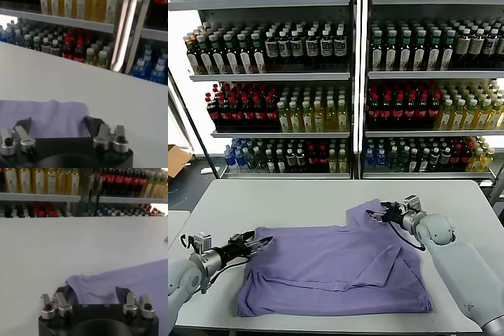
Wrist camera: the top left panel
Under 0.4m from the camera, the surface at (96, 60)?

Nope

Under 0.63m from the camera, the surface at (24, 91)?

Yep

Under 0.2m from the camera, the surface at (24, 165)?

Yep

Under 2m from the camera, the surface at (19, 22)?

Yep

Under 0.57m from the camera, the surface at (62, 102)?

Yep

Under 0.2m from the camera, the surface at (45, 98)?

Nope

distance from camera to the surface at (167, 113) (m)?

~0.249m

